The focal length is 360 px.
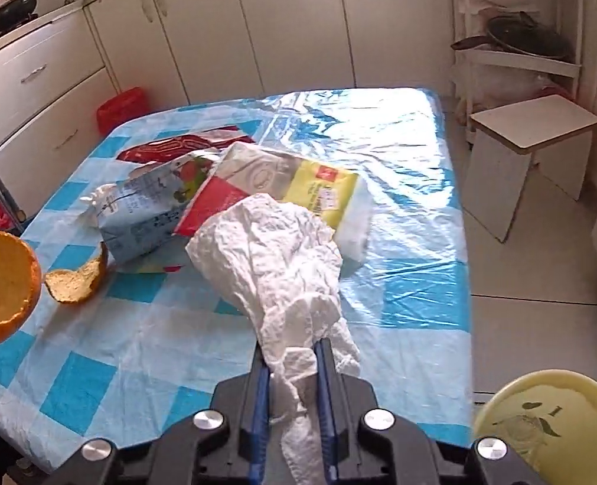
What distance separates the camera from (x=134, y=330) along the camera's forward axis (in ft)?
0.790

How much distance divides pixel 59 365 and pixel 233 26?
52.87 inches

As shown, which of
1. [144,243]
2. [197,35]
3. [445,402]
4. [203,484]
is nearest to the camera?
[203,484]

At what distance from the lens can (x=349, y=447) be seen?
7.1 centimetres

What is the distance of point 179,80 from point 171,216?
1.399 m

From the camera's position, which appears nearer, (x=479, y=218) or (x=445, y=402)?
(x=445, y=402)

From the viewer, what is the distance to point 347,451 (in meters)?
0.070

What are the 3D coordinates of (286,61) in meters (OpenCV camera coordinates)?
(-0.043, -0.691, 1.268)

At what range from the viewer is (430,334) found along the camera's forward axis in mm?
195

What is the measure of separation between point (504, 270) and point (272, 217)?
2.417 ft

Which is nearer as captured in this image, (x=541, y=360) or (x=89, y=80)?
(x=541, y=360)

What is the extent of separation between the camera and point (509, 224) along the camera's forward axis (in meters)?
0.730

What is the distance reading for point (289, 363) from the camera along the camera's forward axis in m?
0.104

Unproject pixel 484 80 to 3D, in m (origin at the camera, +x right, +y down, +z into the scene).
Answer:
(0.551, -0.490, 0.904)

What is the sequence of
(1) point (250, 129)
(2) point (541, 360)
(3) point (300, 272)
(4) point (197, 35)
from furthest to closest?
1. (4) point (197, 35)
2. (2) point (541, 360)
3. (1) point (250, 129)
4. (3) point (300, 272)

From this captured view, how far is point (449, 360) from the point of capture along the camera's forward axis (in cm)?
17.9

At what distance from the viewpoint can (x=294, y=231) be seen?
14.8cm

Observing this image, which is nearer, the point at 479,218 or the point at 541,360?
the point at 541,360

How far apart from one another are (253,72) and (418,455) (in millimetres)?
1478

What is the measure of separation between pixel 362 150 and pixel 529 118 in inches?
23.50

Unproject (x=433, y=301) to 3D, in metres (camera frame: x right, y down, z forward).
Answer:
(0.083, 0.035, 0.210)

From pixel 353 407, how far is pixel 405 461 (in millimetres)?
24

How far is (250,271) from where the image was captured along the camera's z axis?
0.418 ft
